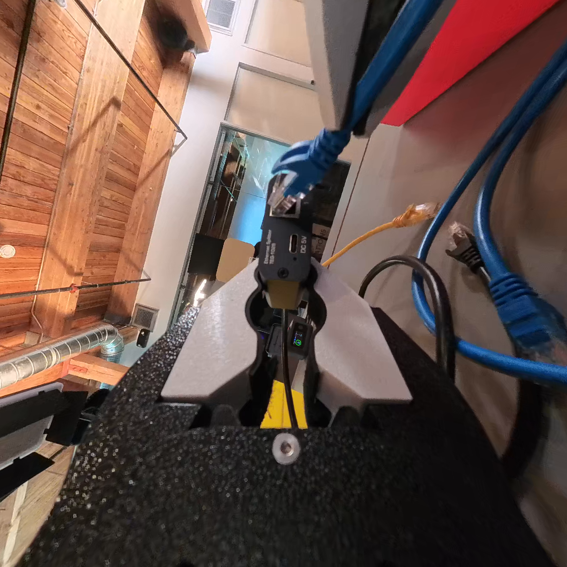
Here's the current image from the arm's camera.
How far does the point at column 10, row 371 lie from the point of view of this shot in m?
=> 1.93
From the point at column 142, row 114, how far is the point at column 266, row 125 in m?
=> 1.86
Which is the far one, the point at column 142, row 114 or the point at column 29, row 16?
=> point at column 142, row 114
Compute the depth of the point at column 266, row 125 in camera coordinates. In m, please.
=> 3.91
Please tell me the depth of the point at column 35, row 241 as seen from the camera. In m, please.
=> 2.61
